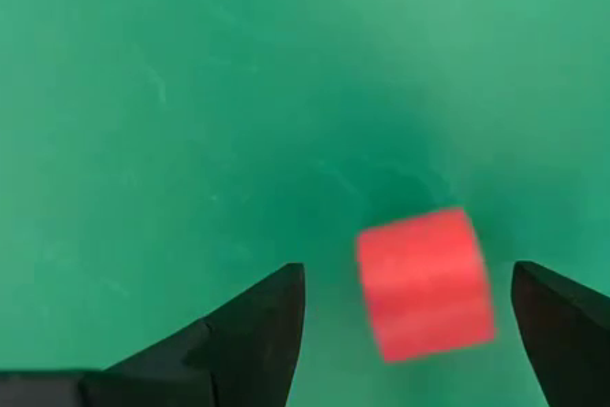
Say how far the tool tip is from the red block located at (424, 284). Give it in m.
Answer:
0.021
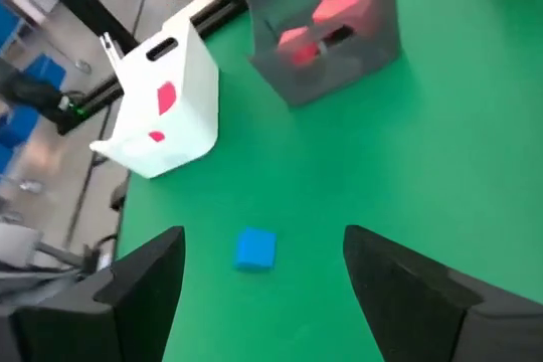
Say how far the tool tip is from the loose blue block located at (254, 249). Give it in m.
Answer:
0.157
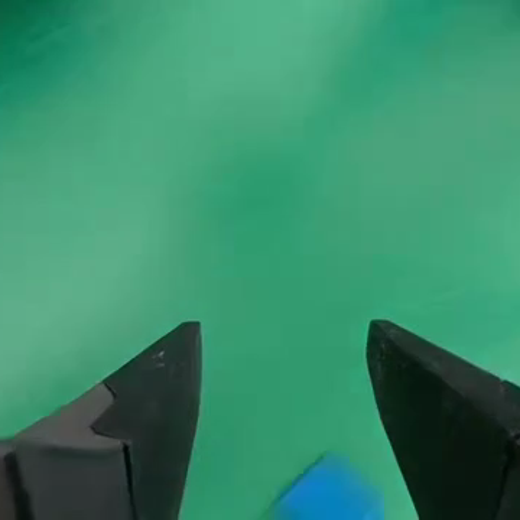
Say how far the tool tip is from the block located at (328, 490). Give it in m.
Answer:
0.130
